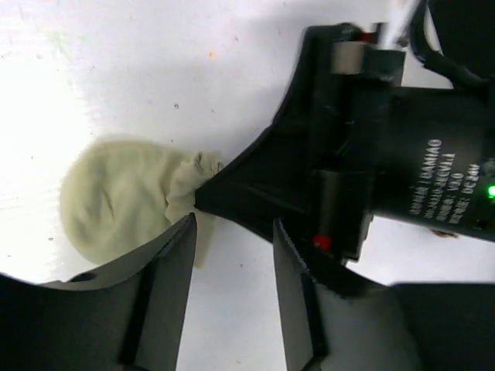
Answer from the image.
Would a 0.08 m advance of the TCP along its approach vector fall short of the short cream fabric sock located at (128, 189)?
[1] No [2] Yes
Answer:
1
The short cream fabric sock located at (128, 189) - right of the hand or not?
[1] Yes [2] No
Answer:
2
